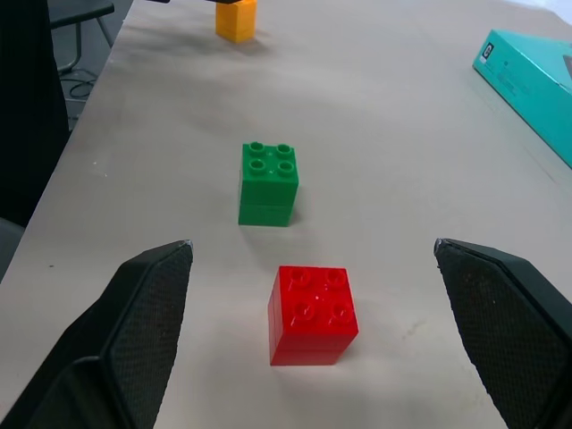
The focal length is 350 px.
| real distance pixel [509, 289] to pixel [213, 57] | 32.0 cm |
| pixel [209, 177] depth estimate | 22.6 cm |
| more distant of pixel [549, 376] / pixel [523, 68] | pixel [523, 68] |
| extra camera distance pixel [491, 54] compared to pixel [213, 57] | 8.0 cm |
| 3D distance between pixel [523, 68] and pixel [549, 376] | 41.1 cm |
| pixel [233, 258] distance to camera | 19.1 cm |
| distance from camera to pixel [509, 289] | 7.1 cm |
